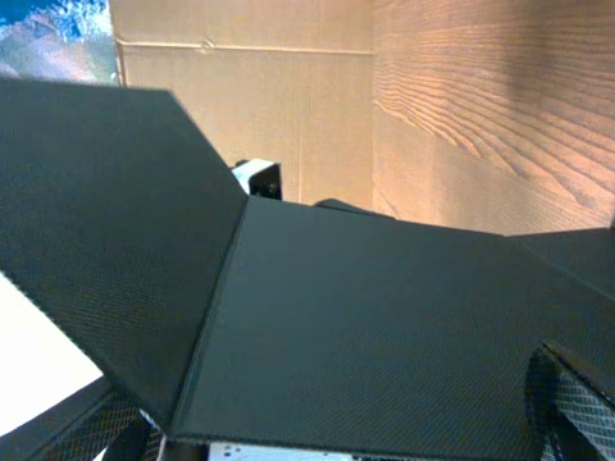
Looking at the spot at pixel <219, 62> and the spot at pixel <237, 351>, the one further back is the spot at pixel <219, 62>.
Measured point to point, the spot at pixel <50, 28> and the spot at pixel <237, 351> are 39.2 inches apart.
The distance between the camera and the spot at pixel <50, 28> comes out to 33.3 inches.
